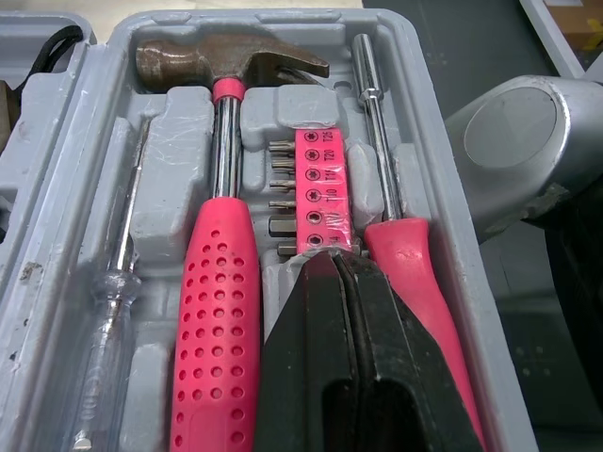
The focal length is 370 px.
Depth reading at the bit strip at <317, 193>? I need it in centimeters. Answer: I'd estimate 11.4 cm.
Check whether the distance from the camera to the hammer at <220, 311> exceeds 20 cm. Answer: no
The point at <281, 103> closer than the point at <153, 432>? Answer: no
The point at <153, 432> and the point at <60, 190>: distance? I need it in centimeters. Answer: It comes to 7.1 cm.
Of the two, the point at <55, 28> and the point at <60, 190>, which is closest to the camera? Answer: I'd say the point at <60, 190>.
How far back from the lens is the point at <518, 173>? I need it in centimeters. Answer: The camera is 24.2 cm from the point at <518, 173>.
